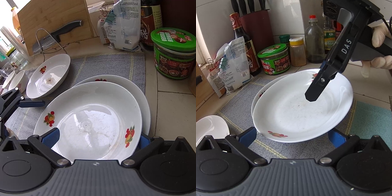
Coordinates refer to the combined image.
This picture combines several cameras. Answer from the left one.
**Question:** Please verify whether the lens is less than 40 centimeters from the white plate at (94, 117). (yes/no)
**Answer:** yes

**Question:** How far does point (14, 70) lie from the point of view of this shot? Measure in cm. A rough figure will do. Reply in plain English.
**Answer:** 57 centimeters.

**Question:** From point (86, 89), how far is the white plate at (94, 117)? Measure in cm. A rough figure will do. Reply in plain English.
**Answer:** I'd say 5 centimeters.

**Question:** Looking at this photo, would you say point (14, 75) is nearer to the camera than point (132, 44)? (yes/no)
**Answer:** no

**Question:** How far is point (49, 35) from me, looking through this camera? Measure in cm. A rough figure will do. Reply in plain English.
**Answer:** I'd say 33 centimeters.

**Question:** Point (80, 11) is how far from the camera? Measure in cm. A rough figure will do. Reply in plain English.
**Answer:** Somewhere near 26 centimeters.

